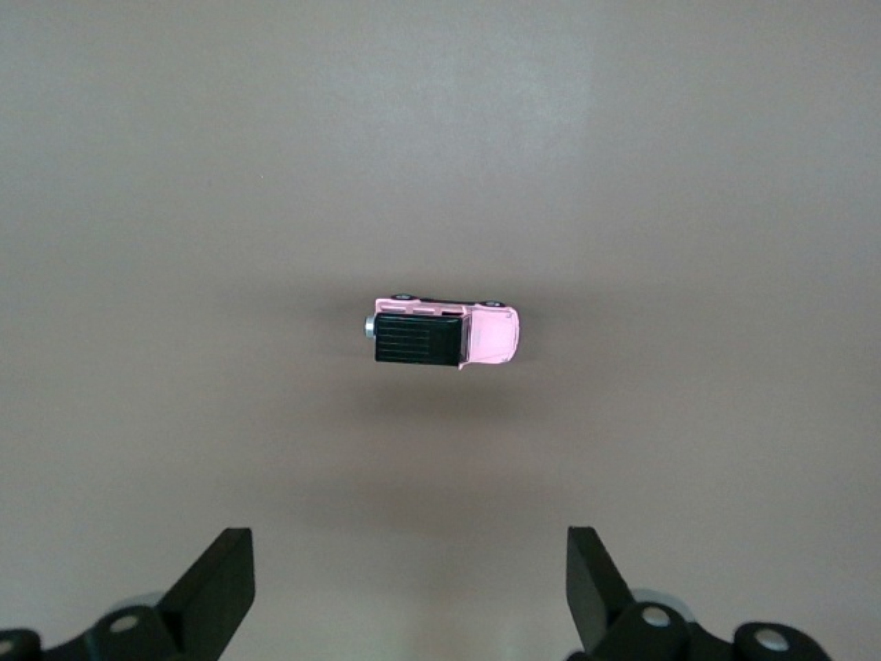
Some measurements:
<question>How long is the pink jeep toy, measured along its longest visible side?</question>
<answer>About 4.9 inches, I think.</answer>
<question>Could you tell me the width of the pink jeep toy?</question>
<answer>Around 1.9 inches across.</answer>
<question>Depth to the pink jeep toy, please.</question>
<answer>About 16.1 inches from the camera.</answer>
